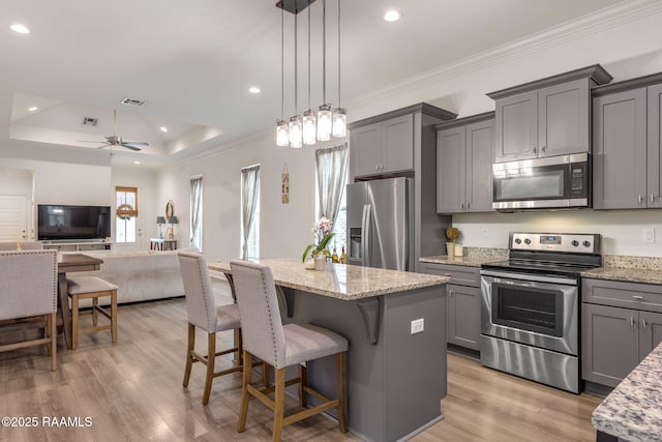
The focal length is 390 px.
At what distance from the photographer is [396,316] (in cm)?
223

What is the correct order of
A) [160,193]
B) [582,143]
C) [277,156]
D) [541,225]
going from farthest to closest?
[160,193], [277,156], [541,225], [582,143]

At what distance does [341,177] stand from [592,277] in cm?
337

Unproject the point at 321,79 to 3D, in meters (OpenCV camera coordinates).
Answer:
(-0.12, -1.71, 4.67)

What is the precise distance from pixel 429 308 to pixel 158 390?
2.14m

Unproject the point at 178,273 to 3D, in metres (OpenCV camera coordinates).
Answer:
(-2.48, 0.86, 6.30)

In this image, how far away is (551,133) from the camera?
3217 millimetres

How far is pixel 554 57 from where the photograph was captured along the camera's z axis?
3.54 m

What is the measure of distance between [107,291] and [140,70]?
248 centimetres

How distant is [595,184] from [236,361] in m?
3.31

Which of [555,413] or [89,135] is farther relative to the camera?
[89,135]

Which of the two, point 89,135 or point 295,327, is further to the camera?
point 89,135

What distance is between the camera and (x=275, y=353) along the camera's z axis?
208 cm

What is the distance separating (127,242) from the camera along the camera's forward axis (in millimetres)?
11148

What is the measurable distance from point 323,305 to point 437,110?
2543 millimetres

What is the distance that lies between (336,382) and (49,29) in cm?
388

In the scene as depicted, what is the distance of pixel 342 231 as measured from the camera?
5.59 metres

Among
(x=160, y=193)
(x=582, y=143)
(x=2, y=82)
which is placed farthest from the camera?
(x=160, y=193)

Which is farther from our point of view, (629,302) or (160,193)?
(160,193)

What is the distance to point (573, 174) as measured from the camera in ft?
10.1

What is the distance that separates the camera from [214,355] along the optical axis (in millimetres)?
2727

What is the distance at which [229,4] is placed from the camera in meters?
3.06

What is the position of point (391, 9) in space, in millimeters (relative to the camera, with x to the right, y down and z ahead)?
(488, -1700, 3125)
